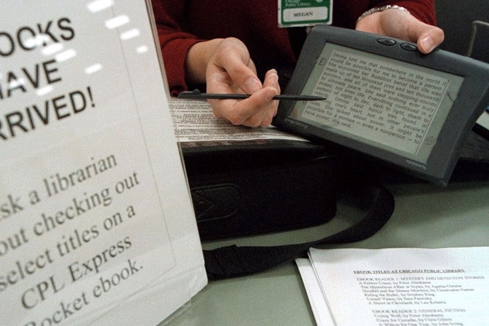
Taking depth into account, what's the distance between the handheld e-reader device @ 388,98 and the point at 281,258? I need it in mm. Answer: About 183 millimetres apart.
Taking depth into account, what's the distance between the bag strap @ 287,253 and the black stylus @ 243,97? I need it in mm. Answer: About 157 millimetres apart.
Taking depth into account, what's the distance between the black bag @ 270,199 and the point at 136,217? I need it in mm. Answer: About 165 millimetres apart.
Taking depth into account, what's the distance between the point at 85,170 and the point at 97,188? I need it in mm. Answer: About 16 millimetres apart.
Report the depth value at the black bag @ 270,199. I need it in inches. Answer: It's 23.5 inches away.
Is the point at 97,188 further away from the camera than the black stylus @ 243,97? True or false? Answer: false
